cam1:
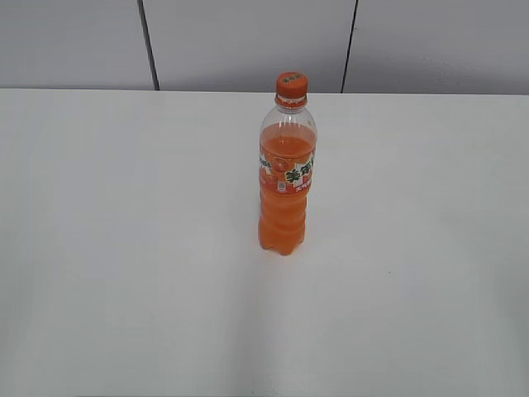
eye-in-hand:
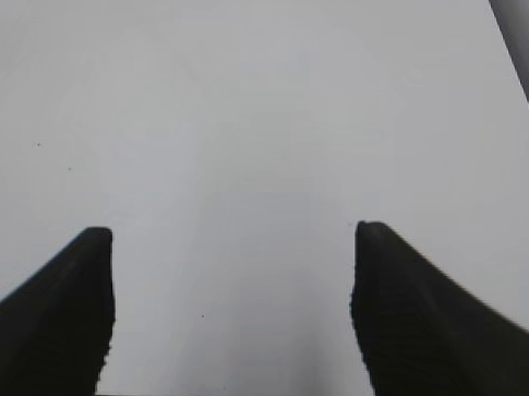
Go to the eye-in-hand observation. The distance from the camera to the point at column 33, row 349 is 7.6 cm.
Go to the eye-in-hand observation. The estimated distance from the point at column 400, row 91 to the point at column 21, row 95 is 31.1 cm.
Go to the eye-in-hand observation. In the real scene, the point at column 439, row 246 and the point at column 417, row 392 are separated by 30.6 cm, point to point.
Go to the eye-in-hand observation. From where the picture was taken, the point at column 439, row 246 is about 38.1 cm away.
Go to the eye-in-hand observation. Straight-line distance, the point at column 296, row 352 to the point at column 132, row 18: 31.9 cm.
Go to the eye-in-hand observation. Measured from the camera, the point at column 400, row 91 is 45.6 cm away.
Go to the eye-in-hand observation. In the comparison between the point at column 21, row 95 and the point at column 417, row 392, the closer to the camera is the point at column 417, row 392.
